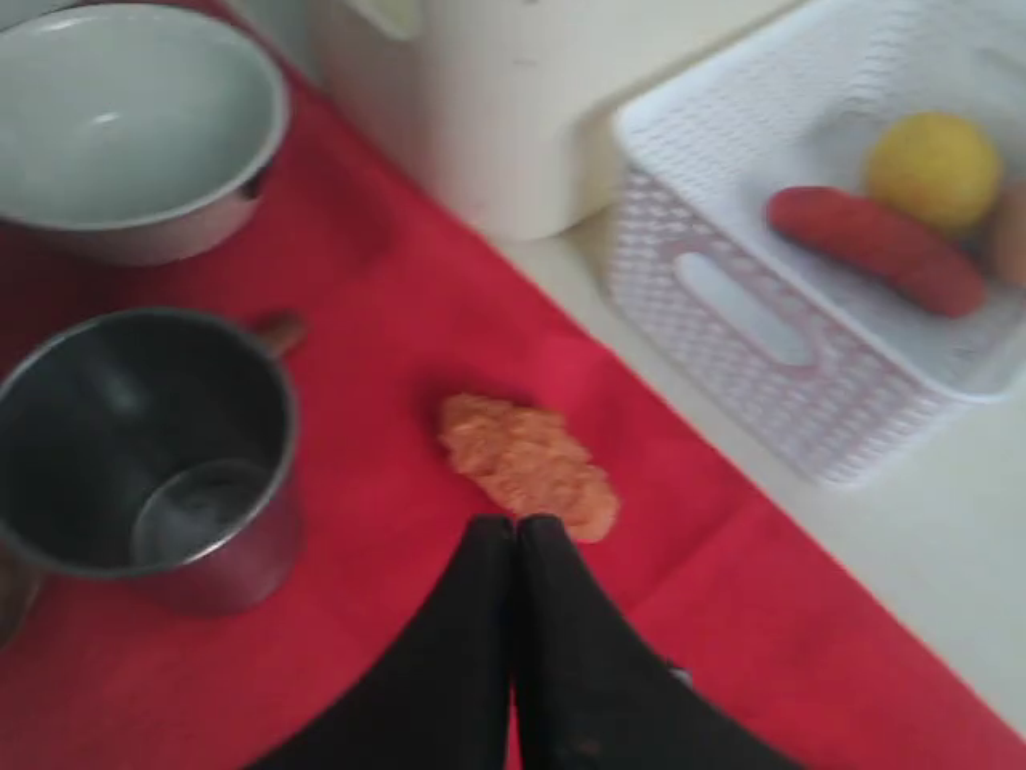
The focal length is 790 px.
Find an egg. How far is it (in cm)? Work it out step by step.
Position in the image: (1005, 239)
Edge pixels: (1006, 188), (1006, 281)
Size in pixels = 281 - 188 = 93 px
True size ≈ 4.2 cm
Distance from the camera = focal length * true size / size in pixels = 790 * 4.2 / 93 = 35.7 cm
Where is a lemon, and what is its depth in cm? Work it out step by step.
Position in the image: (935, 167)
Edge pixels: (914, 217), (962, 119)
Size in pixels = sqrt((962 - 914)^2 + (217 - 119)^2) = 109 px
True size ≈ 4.7 cm
Distance from the camera = focal length * true size / size in pixels = 790 * 4.7 / 109 = 34.1 cm
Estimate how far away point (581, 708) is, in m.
0.069
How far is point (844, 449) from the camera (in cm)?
27.2
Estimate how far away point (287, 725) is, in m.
0.238
